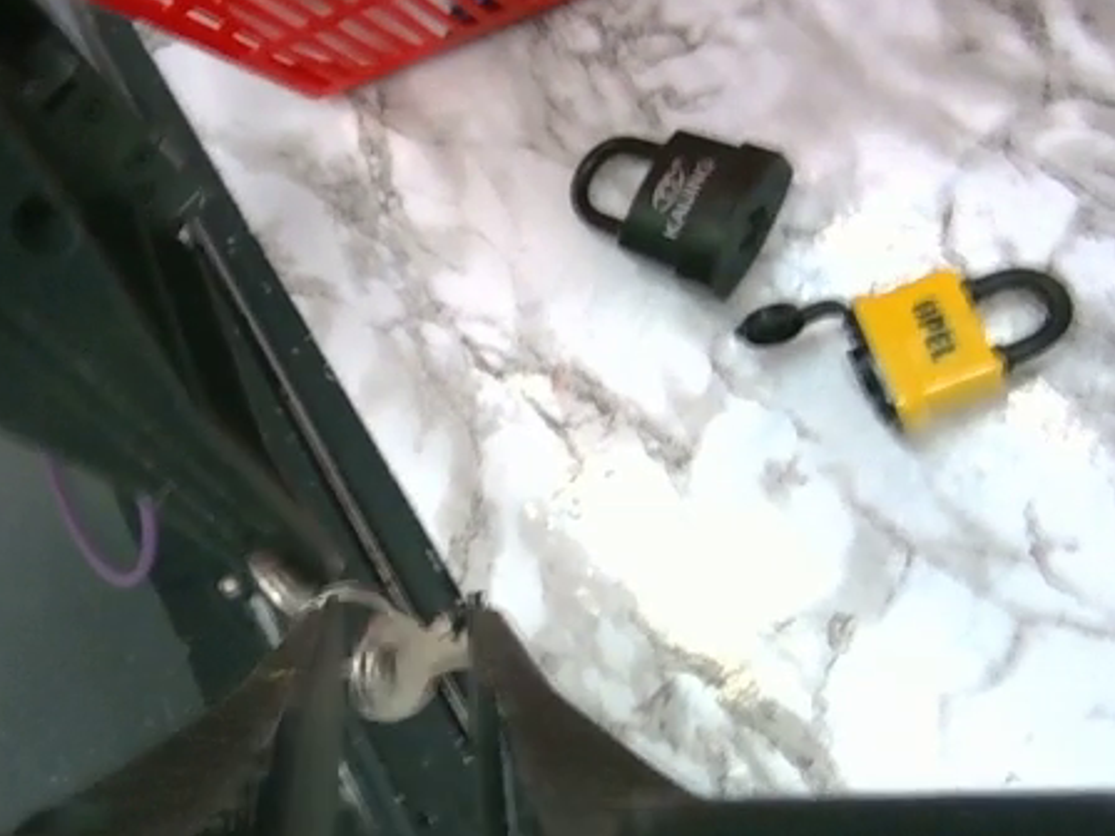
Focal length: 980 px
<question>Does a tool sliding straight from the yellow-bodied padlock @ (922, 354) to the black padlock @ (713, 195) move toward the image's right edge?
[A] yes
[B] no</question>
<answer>[B] no</answer>
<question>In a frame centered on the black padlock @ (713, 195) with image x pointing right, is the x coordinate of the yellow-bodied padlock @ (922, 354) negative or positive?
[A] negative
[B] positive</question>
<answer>[B] positive</answer>
